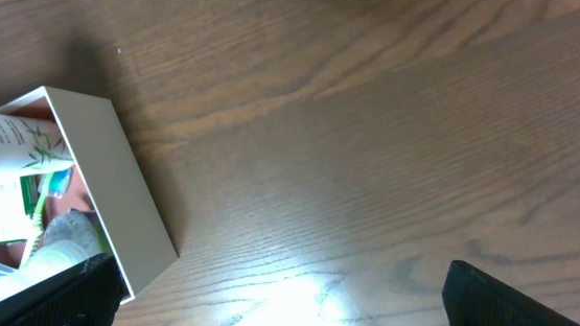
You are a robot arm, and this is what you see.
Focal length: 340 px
The distance from the camera to pixel (319, 263) is 0.351 m.
The distance separating pixel (371, 209) and pixel (290, 150) is roughly 0.101 m.
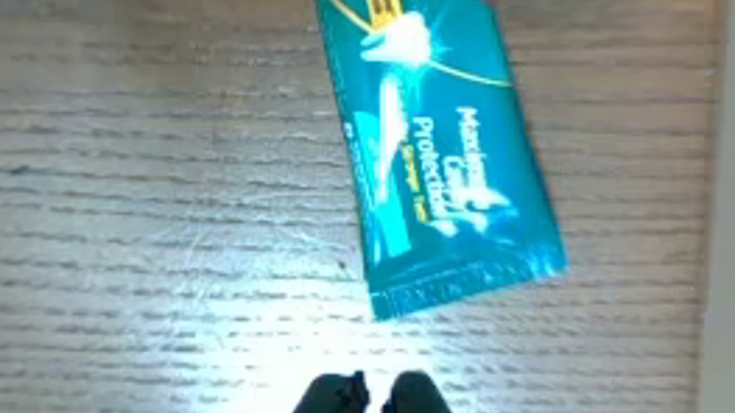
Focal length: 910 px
The distance from the camera to pixel (124, 277) is 0.156 m.
The distance separating pixel (15, 90) and pixel (124, 277) is roughly 0.036 m.
